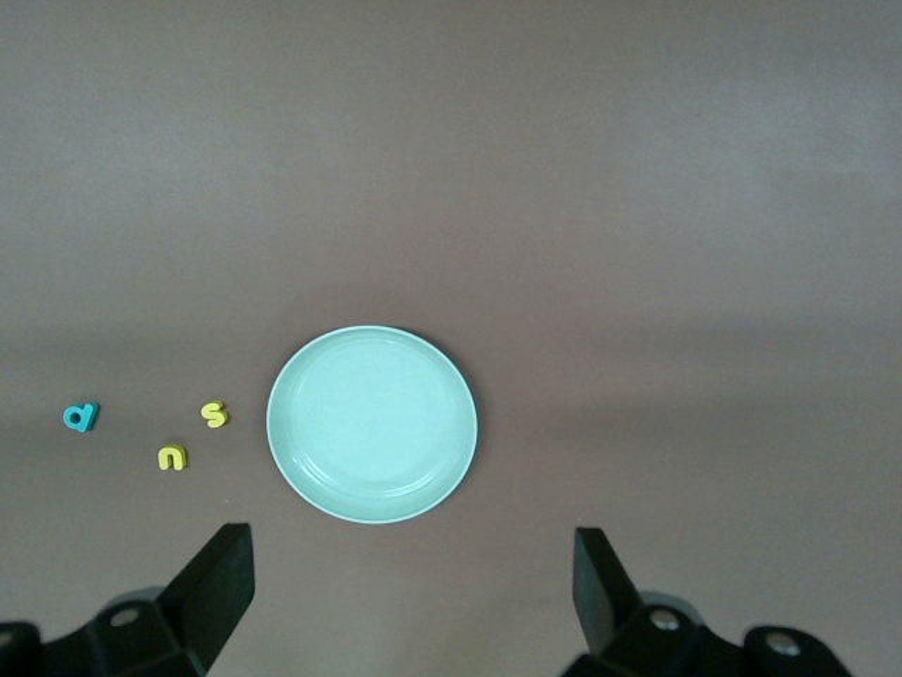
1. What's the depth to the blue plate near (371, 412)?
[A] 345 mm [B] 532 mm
[B] 532 mm
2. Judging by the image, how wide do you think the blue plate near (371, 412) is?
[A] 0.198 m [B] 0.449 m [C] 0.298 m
[A] 0.198 m
